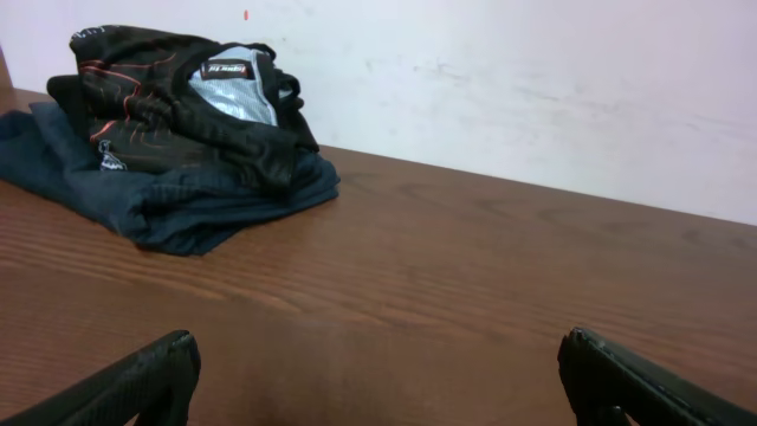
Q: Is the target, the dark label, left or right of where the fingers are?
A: left
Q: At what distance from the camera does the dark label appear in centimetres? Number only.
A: 39.7
